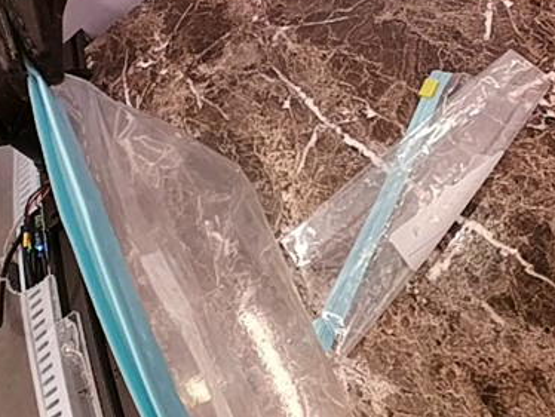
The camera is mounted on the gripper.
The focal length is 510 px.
dist the surface at [439, 64] to the surface at [524, 80] = 2.7 inches
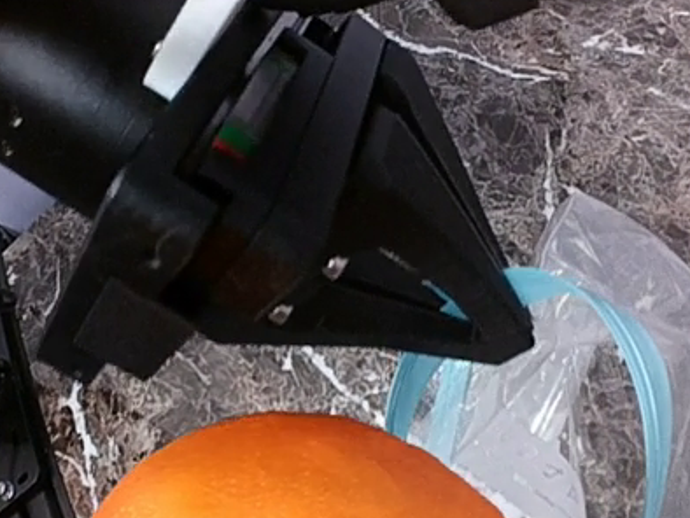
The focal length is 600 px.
dist the surface at [508, 170] to the surface at [177, 385] = 9.4 inches
